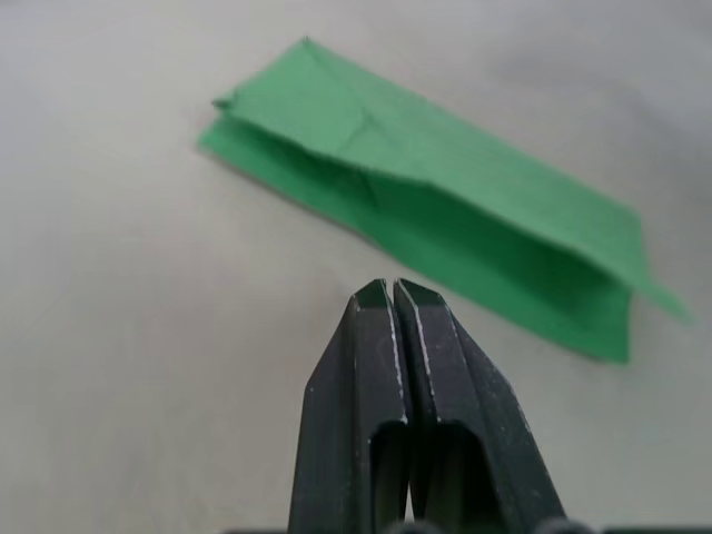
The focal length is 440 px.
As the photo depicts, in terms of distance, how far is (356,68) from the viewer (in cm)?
17.5

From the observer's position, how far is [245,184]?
0.440ft

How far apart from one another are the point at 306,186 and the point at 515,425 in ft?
0.319

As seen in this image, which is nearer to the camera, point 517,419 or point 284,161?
point 517,419

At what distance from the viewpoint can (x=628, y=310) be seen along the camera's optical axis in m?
0.141

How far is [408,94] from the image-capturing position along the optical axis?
0.174 meters

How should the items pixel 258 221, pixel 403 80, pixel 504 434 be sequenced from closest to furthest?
pixel 504 434
pixel 258 221
pixel 403 80

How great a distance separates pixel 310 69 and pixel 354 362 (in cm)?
13.6

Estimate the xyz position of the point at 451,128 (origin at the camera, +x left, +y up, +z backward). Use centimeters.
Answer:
(-3.7, 5.3, -16.9)

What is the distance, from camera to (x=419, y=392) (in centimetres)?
6.3

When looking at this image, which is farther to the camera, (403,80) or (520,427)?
(403,80)

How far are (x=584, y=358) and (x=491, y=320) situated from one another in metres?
0.031

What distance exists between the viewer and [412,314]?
0.073m

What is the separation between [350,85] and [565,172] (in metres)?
0.091

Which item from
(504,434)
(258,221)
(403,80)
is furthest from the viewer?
(403,80)

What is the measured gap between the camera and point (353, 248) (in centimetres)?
13.0

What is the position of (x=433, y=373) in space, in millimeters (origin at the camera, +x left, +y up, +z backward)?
(-11, -15, -63)

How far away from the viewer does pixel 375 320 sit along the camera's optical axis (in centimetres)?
7.1

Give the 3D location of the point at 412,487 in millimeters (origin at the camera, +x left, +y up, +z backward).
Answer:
(-8, -33, -64)

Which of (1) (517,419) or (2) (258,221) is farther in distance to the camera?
(2) (258,221)

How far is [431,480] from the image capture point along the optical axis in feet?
0.209
